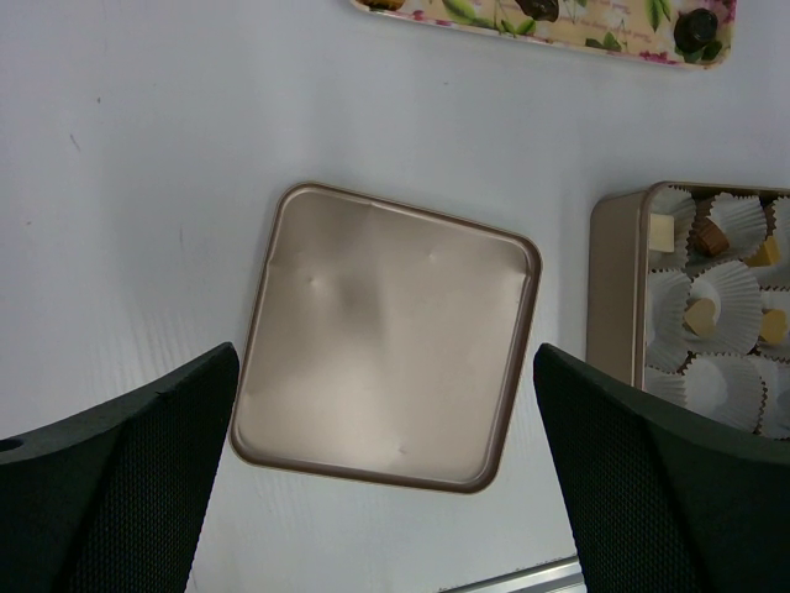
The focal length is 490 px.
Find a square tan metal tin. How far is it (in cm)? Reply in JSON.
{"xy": [390, 328], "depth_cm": 33.1}
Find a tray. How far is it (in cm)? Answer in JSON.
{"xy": [610, 27], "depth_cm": 35.1}
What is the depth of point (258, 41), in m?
0.305
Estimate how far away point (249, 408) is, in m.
0.314
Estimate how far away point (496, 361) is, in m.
0.347
